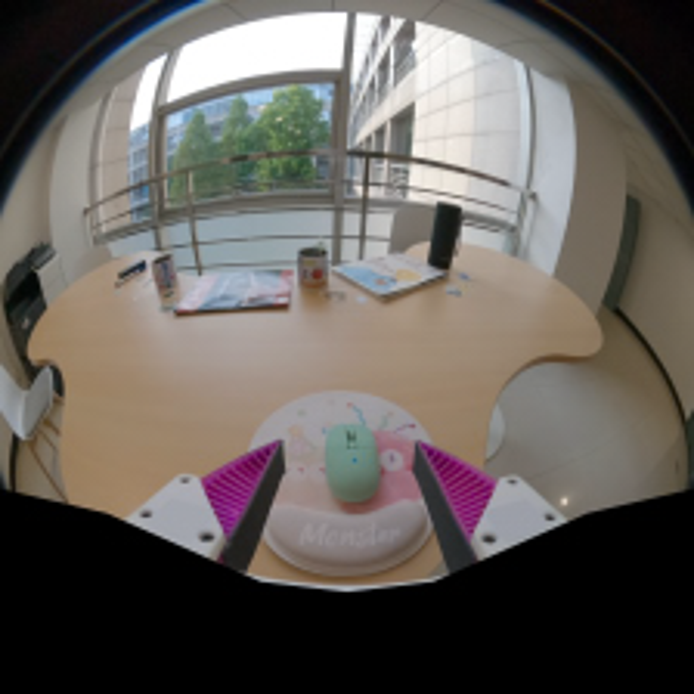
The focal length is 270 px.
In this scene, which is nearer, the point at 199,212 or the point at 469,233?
the point at 199,212

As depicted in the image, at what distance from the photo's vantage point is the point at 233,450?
0.971 feet

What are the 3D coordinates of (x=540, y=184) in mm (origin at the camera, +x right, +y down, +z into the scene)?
(1553, -1301, 1426)

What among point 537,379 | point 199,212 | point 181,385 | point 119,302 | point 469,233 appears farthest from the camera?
point 469,233

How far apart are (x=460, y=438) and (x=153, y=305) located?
2.399ft

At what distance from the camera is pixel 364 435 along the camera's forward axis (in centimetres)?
29.4

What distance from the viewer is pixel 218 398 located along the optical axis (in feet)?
1.178

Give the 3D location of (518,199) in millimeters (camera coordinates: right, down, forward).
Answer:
(1428, -1219, 1661)

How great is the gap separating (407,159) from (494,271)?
1.205 meters

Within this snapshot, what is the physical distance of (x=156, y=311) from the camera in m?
0.539

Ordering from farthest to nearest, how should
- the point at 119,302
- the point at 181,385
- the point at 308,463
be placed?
the point at 119,302, the point at 181,385, the point at 308,463

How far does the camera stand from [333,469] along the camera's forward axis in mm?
258

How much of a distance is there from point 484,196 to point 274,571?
2.394 m

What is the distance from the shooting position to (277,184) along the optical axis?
5.484ft

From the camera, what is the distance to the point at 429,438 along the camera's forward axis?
1.064 feet

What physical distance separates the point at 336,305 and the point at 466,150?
2205 millimetres

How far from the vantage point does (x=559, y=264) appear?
4.773ft

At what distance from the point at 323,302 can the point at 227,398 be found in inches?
12.08

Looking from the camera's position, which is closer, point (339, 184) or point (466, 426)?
point (466, 426)

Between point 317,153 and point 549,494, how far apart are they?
2.476 m

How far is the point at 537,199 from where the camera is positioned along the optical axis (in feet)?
4.995

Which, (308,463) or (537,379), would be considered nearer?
(308,463)

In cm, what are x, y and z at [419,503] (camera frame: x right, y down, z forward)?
(7.7, 16.8, 24.7)
